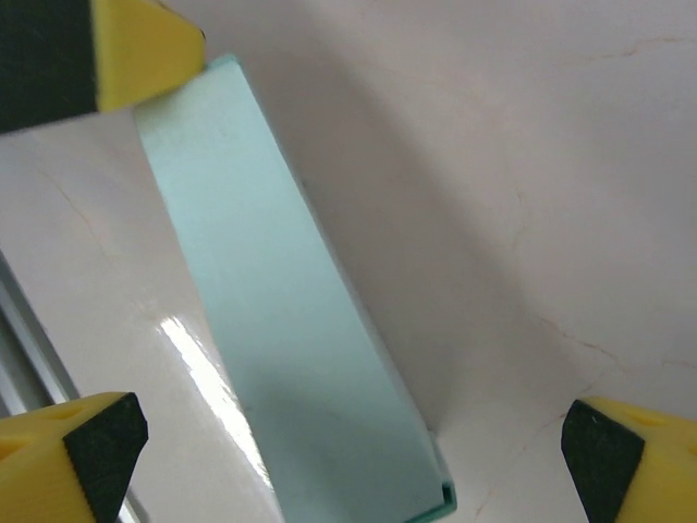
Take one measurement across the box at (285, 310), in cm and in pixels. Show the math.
Real size ≈ 4.1 cm
Endpoints: (217, 345), (344, 281)
Size in the image = √((344 - 217)² + (345 - 281)²) = 142 px
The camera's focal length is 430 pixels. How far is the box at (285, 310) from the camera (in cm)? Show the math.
Distance = focal length · real size / size in the image = 430 · 4.1 / 142 = 12.4 cm
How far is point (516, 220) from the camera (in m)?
0.215
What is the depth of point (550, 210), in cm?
21.3
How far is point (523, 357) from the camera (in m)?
0.201
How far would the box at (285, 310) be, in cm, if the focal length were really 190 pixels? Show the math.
Distance = focal length · real size / size in the image = 190 · 4.1 / 142 = 5.5 cm
